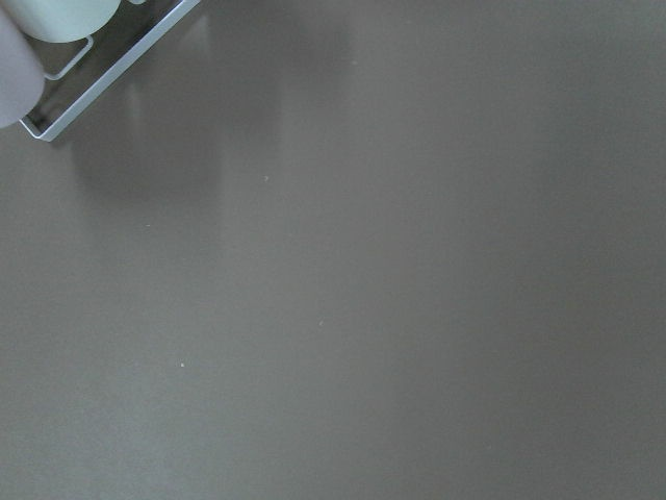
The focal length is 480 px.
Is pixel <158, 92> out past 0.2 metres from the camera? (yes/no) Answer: Yes.
